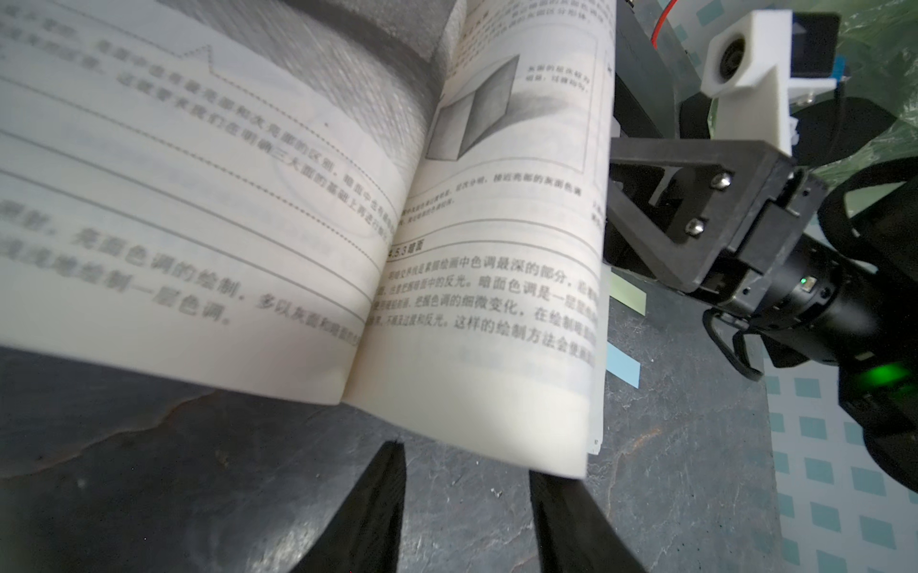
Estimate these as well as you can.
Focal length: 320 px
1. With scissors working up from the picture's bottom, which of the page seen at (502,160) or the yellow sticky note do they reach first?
the yellow sticky note
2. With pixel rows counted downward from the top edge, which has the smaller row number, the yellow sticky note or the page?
the page
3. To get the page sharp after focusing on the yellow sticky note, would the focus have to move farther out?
no
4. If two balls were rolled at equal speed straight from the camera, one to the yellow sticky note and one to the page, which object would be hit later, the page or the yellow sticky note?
the yellow sticky note
